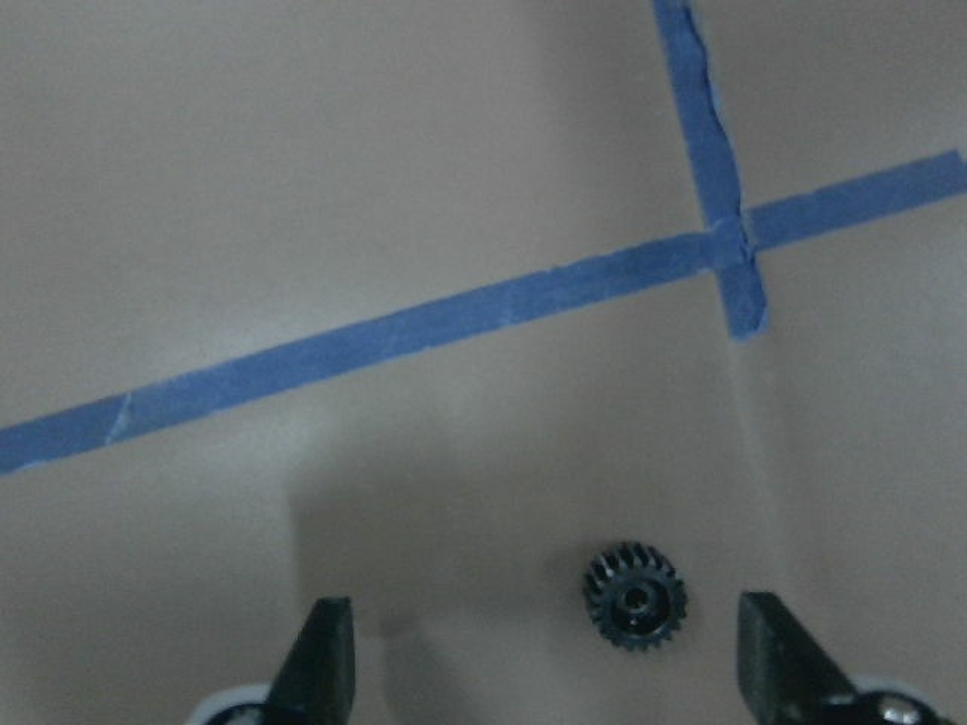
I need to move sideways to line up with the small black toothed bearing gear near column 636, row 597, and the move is 0.9 in right.
